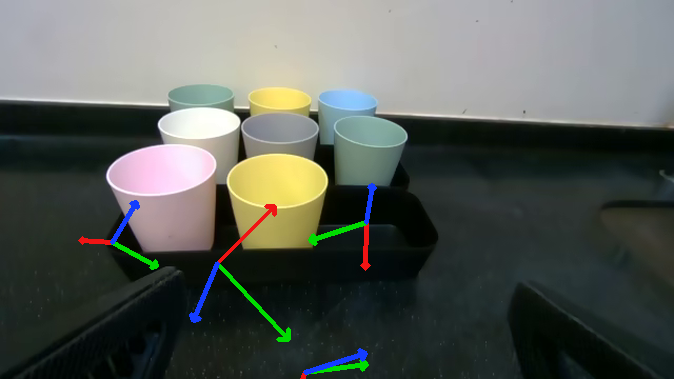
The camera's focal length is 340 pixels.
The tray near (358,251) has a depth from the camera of 27.4 centimeters.
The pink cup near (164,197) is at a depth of 23.3 centimeters.
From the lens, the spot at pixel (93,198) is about 37.1 centimeters away.
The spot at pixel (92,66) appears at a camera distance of 46.3 centimeters.
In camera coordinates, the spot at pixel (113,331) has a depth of 6.8 centimeters.
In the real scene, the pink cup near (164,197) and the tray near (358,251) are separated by 14.9 centimeters, point to point.
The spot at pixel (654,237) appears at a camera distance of 40.5 centimeters.
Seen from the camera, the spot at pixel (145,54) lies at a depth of 45.8 centimeters.
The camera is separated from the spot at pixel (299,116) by 38.0 centimeters.
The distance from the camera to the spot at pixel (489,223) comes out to 39.6 centimeters.
